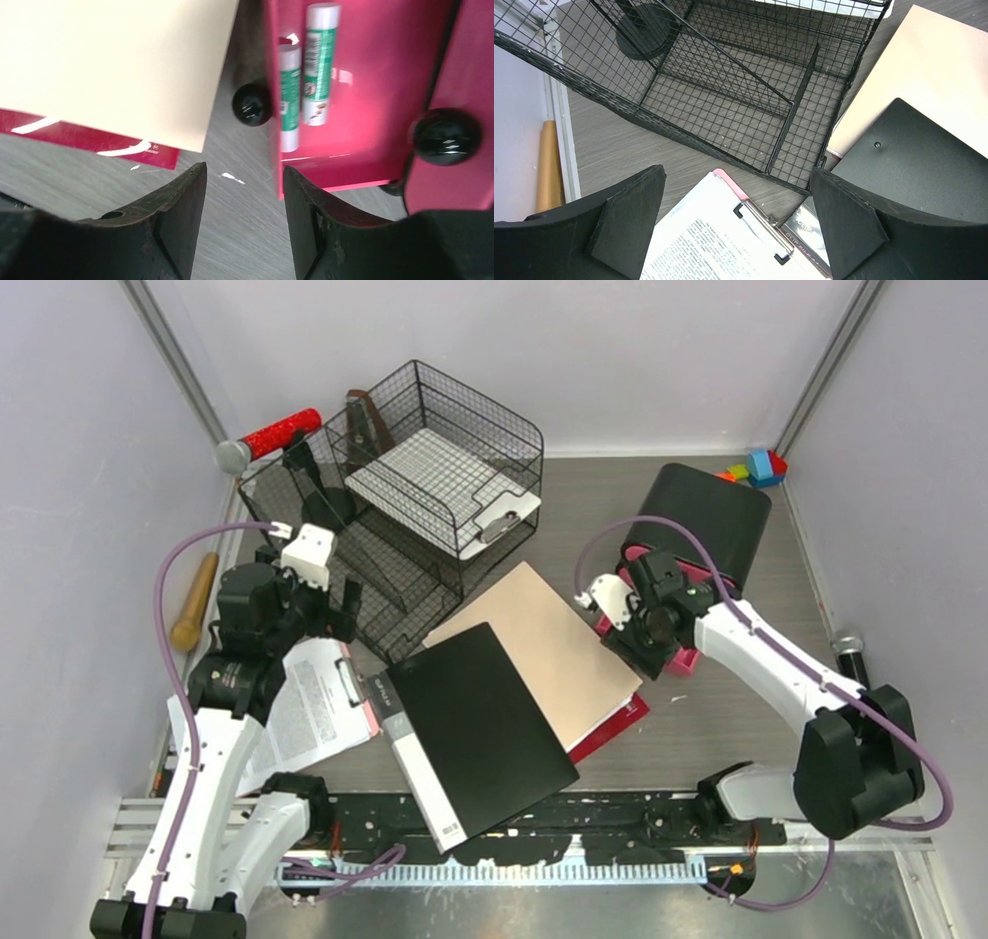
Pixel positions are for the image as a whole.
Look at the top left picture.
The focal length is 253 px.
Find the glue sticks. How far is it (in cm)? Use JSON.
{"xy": [318, 58], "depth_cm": 16.9}
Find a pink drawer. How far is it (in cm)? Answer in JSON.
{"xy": [372, 88], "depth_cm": 20.3}
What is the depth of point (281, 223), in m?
0.301
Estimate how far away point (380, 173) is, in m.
0.219
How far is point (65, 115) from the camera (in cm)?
16.8
